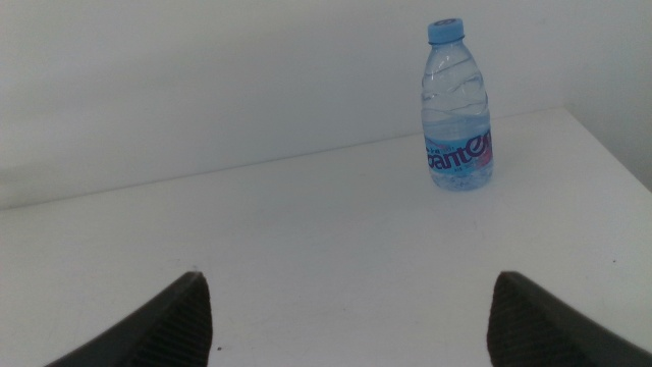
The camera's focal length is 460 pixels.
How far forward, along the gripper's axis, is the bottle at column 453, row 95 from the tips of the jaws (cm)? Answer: roughly 33.3 centimeters
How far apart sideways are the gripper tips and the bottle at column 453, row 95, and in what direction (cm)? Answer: right by 11.2 centimeters
